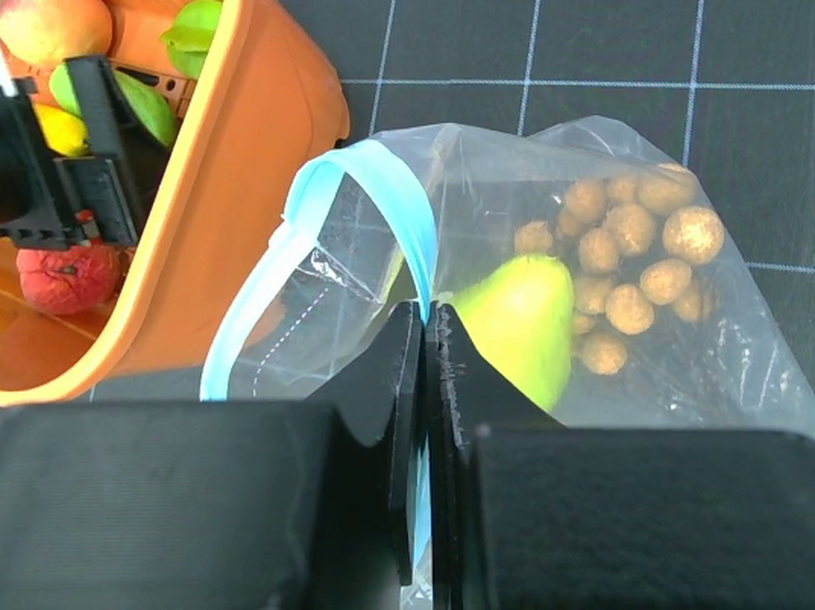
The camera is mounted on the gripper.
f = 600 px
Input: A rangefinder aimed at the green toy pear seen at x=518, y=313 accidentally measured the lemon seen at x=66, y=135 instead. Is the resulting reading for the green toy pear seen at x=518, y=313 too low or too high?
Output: too high
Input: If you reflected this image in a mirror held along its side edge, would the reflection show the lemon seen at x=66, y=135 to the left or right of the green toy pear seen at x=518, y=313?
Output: right
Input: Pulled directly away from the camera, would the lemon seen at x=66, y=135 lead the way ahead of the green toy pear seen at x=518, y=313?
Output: yes
